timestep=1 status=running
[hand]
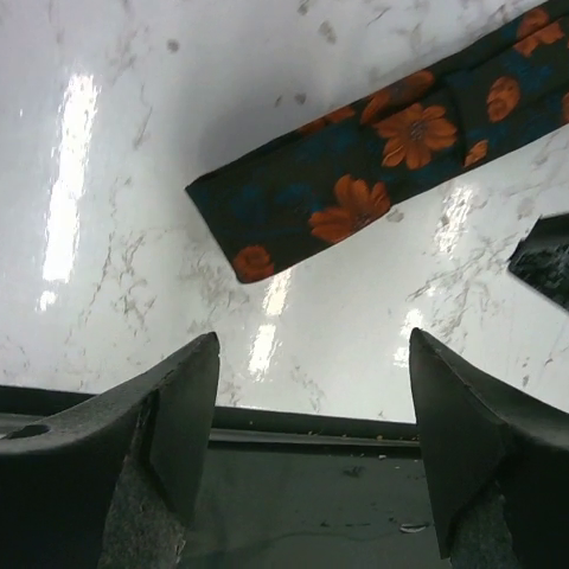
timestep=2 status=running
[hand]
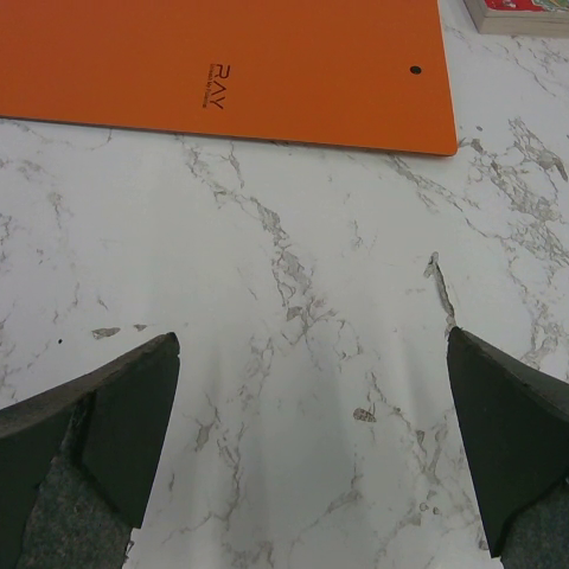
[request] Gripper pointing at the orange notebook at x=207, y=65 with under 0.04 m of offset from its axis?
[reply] No.
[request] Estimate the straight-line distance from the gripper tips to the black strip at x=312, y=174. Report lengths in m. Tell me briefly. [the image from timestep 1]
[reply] 0.084 m, roughly.
